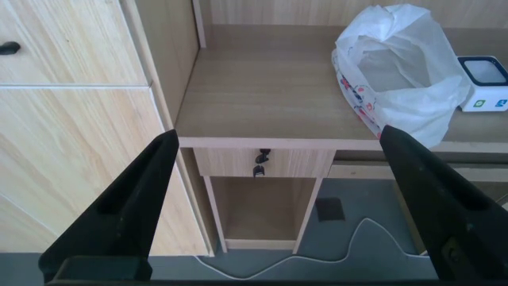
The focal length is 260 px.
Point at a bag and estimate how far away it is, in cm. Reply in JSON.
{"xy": [406, 90], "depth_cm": 39.5}
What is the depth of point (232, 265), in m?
1.003
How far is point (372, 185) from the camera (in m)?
1.225
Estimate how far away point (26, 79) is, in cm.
40.1
